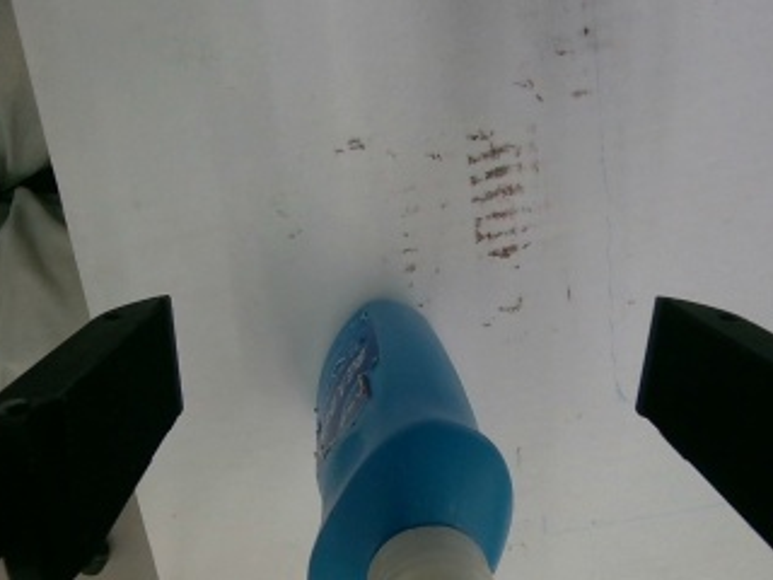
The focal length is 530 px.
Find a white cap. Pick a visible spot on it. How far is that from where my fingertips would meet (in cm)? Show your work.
Where the fingertips would meet: at (400, 320), depth ≈ 11.2 cm
White cap: at (428, 552), depth ≈ 12.6 cm
Ahead = object depth - fingertip depth = 12.6 - 11.2 = 1.4 cm
Right of the fingertips ≈ 0.8 cm
Down from the fingertips ≈ 5.7 cm
Distance = sqrt(ahead^2 + right^2 + down^2) = sqrt(1.4^2 + 0.8^2 + 5.7^2) = 5.9 cm
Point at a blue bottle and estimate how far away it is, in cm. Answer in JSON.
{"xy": [414, 486], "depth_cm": 14.0}
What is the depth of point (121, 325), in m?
0.085
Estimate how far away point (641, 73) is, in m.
0.284
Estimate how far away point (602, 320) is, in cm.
31.2
